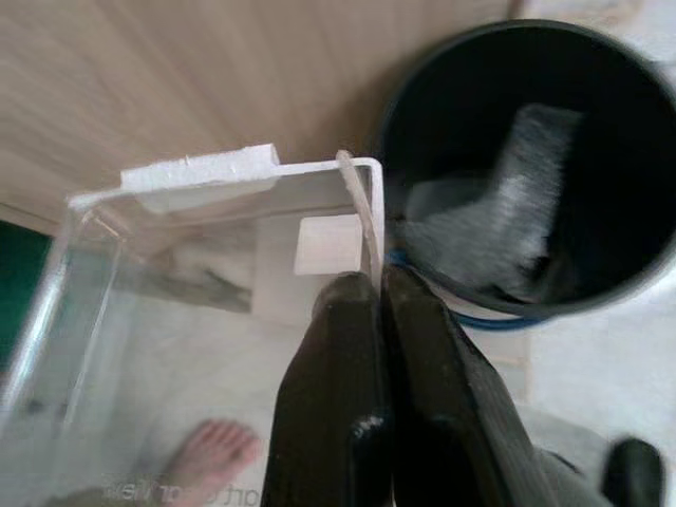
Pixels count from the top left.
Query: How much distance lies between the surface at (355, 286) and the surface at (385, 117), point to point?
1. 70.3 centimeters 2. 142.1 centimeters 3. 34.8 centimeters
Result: 3.
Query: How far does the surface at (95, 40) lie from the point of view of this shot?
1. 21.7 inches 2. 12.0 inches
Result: 2.
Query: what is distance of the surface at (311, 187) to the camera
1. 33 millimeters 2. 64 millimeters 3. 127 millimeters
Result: 3.
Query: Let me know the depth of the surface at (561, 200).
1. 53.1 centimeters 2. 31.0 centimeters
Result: 1.
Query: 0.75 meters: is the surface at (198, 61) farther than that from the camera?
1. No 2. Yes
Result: 1.
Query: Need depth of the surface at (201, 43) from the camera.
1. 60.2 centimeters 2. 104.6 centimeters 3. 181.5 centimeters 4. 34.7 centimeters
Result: 4.
